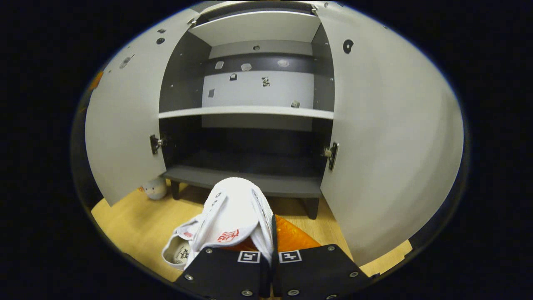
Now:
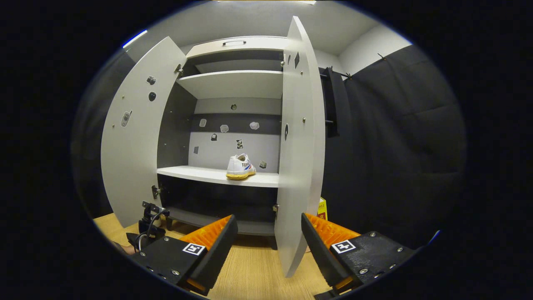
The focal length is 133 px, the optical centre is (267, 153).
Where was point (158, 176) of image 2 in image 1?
[160, 121]
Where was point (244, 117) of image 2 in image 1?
[270, 56]
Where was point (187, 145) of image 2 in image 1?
[200, 89]
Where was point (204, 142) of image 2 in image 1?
[221, 84]
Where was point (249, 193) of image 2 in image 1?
[282, 139]
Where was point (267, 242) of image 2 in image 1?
[304, 207]
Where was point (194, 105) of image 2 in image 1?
[208, 52]
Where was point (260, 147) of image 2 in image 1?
[291, 85]
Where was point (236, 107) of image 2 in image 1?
[259, 48]
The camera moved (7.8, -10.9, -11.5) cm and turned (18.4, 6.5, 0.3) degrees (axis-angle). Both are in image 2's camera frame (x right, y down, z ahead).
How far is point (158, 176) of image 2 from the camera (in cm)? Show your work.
Match in image 1: (160, 121)
Lens distortion: too large to triangulate
Estimated depth ≈ 39.0 cm
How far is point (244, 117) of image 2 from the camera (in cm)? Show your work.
Match in image 1: (270, 56)
Lens distortion: too large to triangulate
Estimated depth ≈ 69.7 cm
